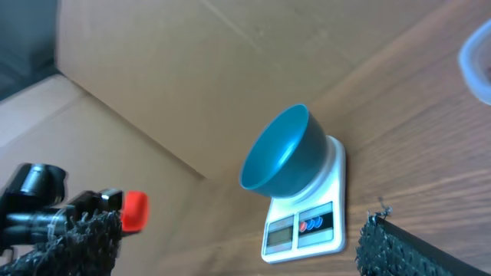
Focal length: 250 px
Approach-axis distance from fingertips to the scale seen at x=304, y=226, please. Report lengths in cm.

That'd be 19.7 cm.

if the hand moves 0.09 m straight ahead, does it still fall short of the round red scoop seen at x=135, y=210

yes

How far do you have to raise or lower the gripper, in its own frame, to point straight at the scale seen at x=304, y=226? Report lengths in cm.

The gripper's vertical error to the scale seen at x=304, y=226, expressed in its own frame, is 19.1 cm down.

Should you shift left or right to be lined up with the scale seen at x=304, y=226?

The answer is right.

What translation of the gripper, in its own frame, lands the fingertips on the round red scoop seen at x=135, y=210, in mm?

Go 169 mm to the left, 193 mm down and 230 mm forward.

